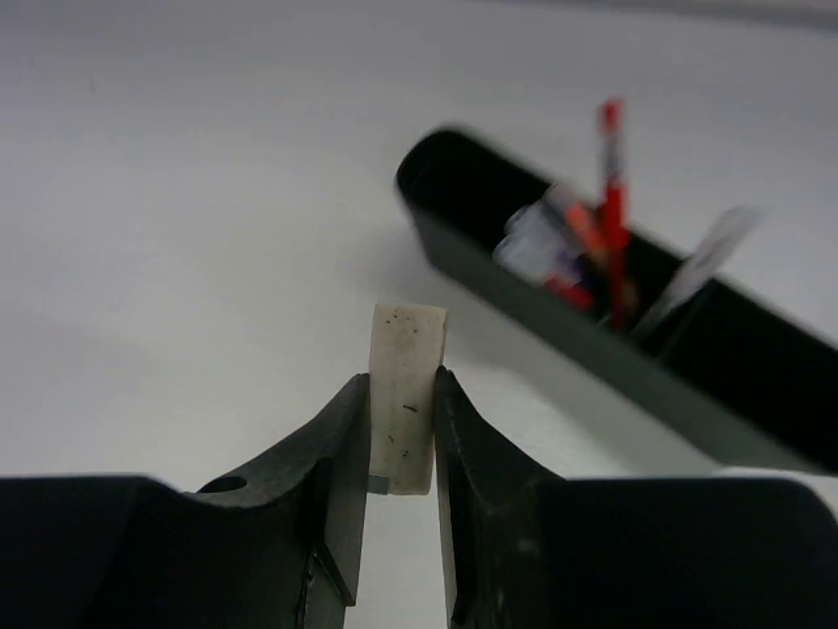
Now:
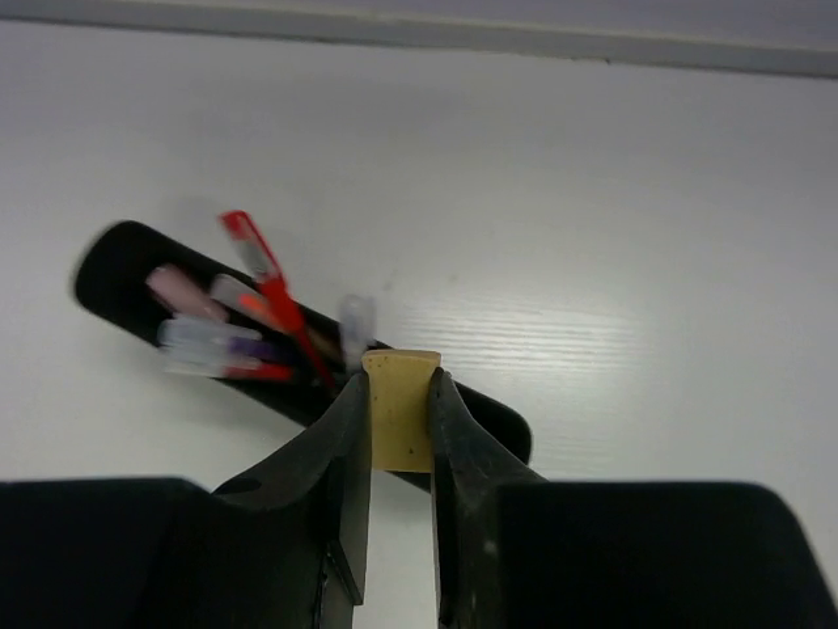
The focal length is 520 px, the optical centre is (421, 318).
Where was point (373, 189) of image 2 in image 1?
[623, 161]
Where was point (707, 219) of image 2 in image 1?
out of view
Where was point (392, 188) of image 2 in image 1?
[642, 162]
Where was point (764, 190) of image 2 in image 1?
out of view
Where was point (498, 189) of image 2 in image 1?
[757, 171]
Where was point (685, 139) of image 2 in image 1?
out of view
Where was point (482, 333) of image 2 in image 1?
hidden
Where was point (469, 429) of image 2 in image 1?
on the gripper
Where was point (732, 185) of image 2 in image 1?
out of view
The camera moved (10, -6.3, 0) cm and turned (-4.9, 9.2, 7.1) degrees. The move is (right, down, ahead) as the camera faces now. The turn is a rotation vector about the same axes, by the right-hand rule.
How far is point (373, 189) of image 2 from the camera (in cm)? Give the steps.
In image 1: (623, 161)
Lens distortion: small
Corrected for the turn = (623, 161) rotated by (4.9, -9.2, -7.1) degrees = (514, 101)
Disparity in x = 514 - 373 = 141 px
Pixels from centre = 514 - 421 = 93 px
Depth = (focal length × move right - pixels from centre × move ahead) / disparity = (520 × 10 - 93 × 0) / 141 = (5200 - 0) / 141 = 5200 / 141 = 36.9 cm
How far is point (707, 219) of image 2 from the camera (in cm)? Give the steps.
In image 1: out of view, so can't triangulate
Estimated depth ≈ 36.5 cm
